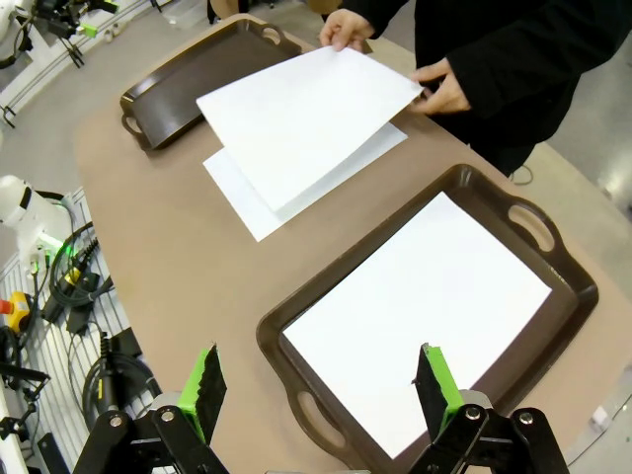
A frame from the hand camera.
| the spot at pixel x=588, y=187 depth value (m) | 1.245 |
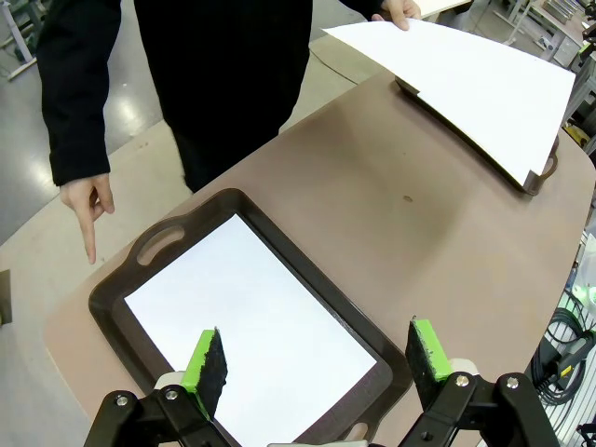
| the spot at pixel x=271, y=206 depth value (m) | 0.500 |
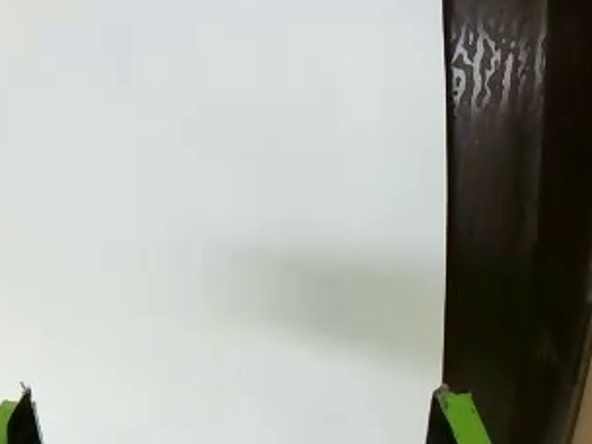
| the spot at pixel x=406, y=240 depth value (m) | 0.189 |
